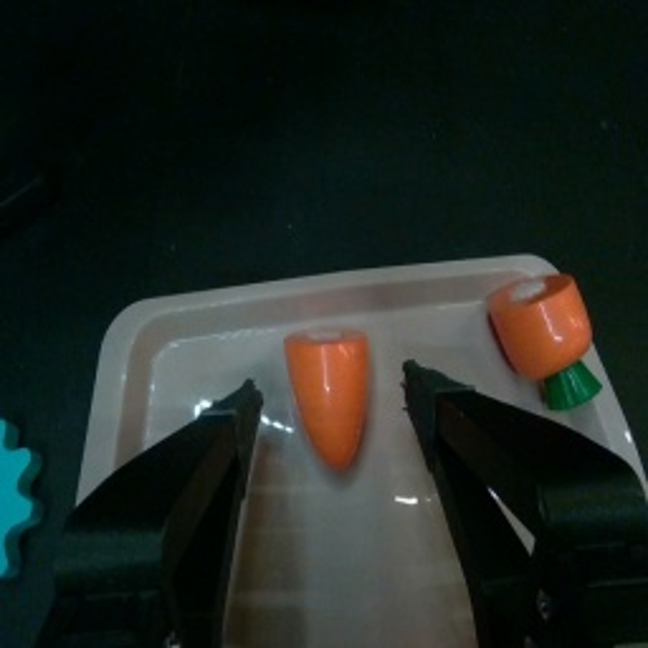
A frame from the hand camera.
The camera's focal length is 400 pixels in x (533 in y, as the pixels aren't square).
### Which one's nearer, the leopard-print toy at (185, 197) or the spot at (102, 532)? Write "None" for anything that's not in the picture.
None

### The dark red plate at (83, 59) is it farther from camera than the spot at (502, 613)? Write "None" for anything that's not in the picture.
None

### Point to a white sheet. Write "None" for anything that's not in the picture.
None

